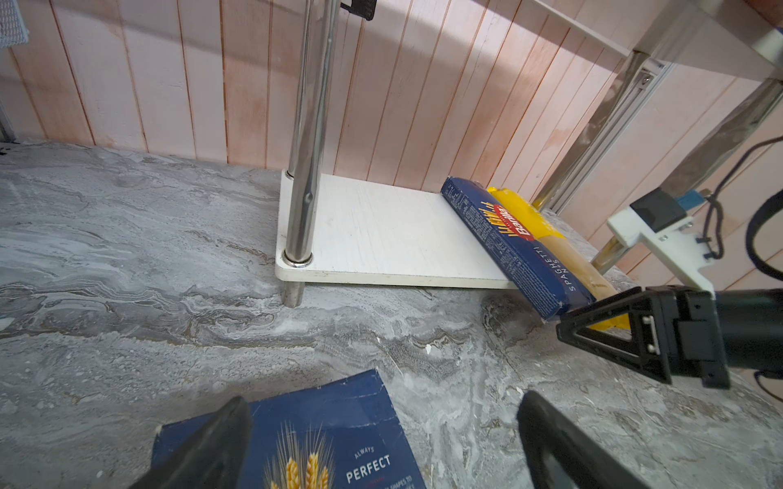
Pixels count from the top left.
Prompt: how much further does the gripper need to advance to be level with the wide pasta box at (536,272)
Response: Roughly 218 mm.

Prompt: Operator check: the wide pasta box at (536,272) left or right of TCP?
Response: right

